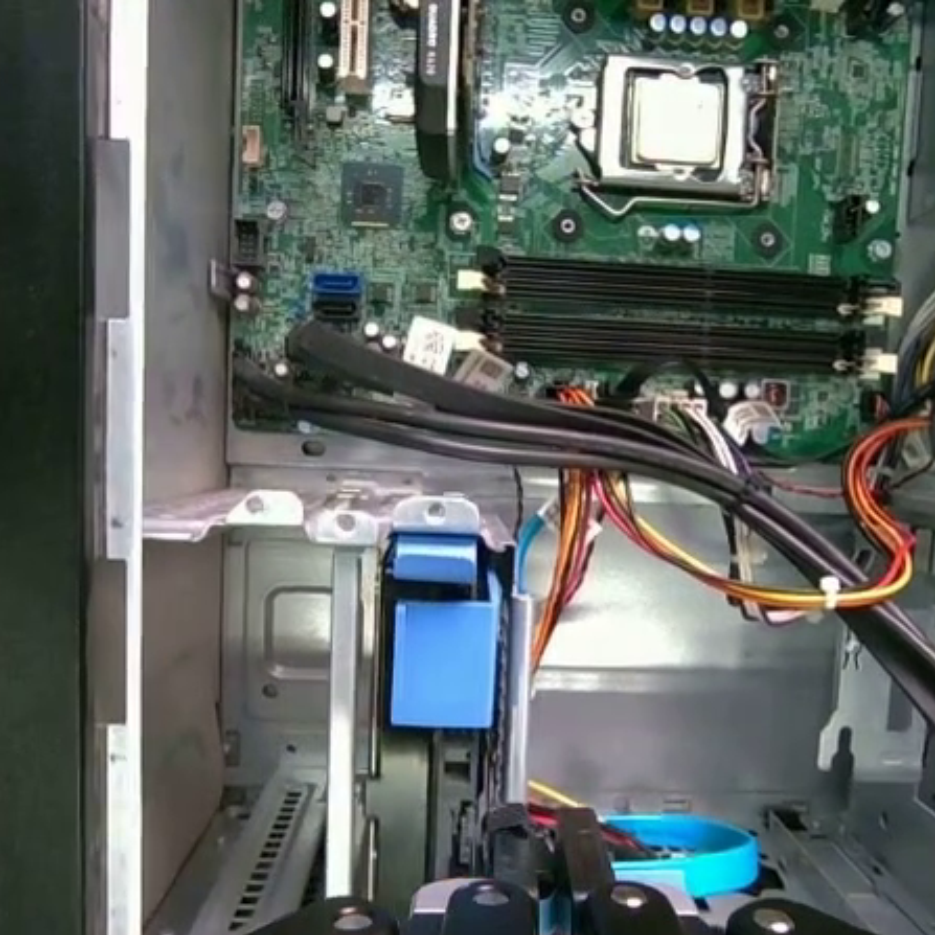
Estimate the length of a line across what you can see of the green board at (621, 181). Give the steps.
True size ~ 24.4 cm
Edge pixels: (237, 181), (898, 181)
Size in pixels = 898 - 237 = 661 px
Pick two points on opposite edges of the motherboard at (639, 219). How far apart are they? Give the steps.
True size ~ 24.5 cm
Edge pixels: (235, 200), (896, 232)
Size in pixels = sqrt((896 - 235)**2 + (232 - 200)**2) = 662 px
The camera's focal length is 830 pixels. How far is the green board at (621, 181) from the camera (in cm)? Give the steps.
Depth = focal length * true size / size in pixels = 830 * 24.4 / 661 = 30.6 cm
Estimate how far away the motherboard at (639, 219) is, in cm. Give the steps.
Depth = focal length * true size / size in pixels = 830 * 24.5 / 662 = 30.7 cm
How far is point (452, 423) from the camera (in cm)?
23.6
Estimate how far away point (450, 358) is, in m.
0.236
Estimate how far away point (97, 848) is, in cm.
15.6
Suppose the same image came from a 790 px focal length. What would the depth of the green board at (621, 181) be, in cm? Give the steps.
Depth = focal length * true size / size in pixels = 790 * 24.4 / 661 = 29.2 cm
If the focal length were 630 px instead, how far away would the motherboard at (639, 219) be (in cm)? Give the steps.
Depth = focal length * true size / size in pixels = 630 * 24.5 / 662 = 23.3 cm
